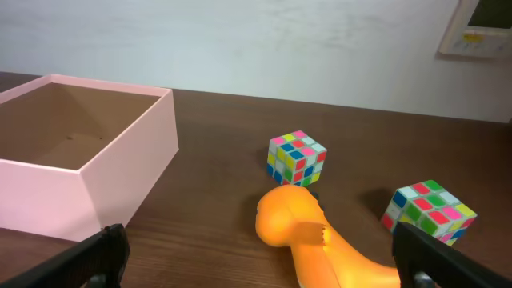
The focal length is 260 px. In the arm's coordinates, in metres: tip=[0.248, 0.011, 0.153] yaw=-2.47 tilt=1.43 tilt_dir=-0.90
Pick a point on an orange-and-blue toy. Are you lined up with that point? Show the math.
Orange-and-blue toy: pixel (294, 226)
Going straight down, the gripper lands: below the image
Error right in the image ≈ 0.044 m
Error up in the image ≈ 0.099 m
Image right, in the arm's axes = (cos(yaw), sin(yaw)) = (cos(-2.47), sin(-2.47)) = (-0.783, -0.622)
Image up, in the arm's axes = (-sin(yaw), cos(yaw)) = (0.622, -0.783)
Move = error right × image right + error up × image up = 0.044 × (-0.783, -0.622) + 0.099 × (0.622, -0.783) = (0.027, -0.105) m
New position = tip + move = (0.248, 0.011) + (0.027, -0.105) = (0.275, -0.094) m
Length of the move = √(0.027² + (-0.105)²) = 0.108 m
Lined up (within 0.02 m)? 0.108 ≥ 0.02, so no
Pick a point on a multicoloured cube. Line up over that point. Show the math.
Multicoloured cube: pixel (424, 206)
Going straight down, the gripper lands: below the image
Error right in the image ≈ 0.185 m
Error up in the image ≈ 0.131 m
Image right, in the arm's axes = (cos(yaw), sin(yaw)) = (cos(-2.47), sin(-2.47)) = (-0.783, -0.622)
Image up, in the arm's axes = (-sin(yaw), cos(yaw)) = (0.622, -0.783)
Move = error right × image right + error up × image up = 0.185 × (-0.783, -0.622) + 0.131 × (0.622, -0.783) = (-0.063, -0.218) m
New position = tip + move = (0.248, 0.011) + (-0.063, -0.218) = (0.185, -0.207) m
Length of the move = √((-0.063)² + (-0.218)²) = 0.227 m
Lined up before the move (within 0.02 m)? 0.227 ≥ 0.02, so no
